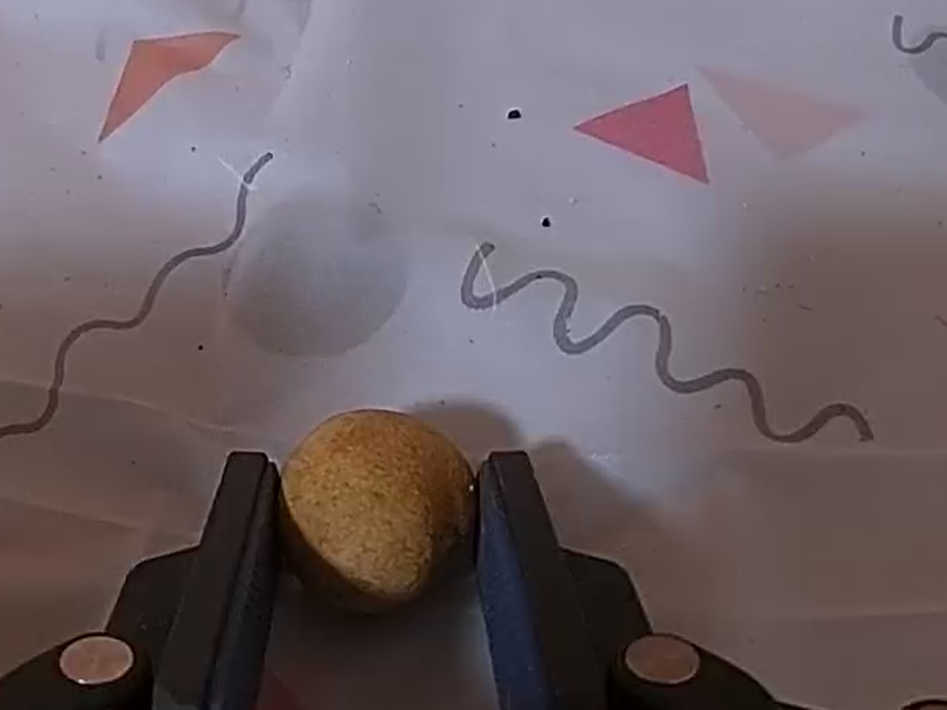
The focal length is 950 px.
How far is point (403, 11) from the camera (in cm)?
19.8
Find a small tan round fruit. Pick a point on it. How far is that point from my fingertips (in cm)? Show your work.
Where the fingertips would meet: at (381, 488), depth ≈ 12.9 cm
Small tan round fruit: at (374, 483), depth ≈ 10.9 cm
Forward = object depth - fingertip depth = 10.9 - 12.9 = -2.0 cm
Right of the fingertips ≈ -0.1 cm
Down from the fingertips ≈ -0.6 cm
Straight-line distance = √(forward² + right² + down²) = √((-2.0)² + (-0.1)² + (-0.6)²) = 2.1 cm
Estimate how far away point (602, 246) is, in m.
0.152
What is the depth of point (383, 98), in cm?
18.1
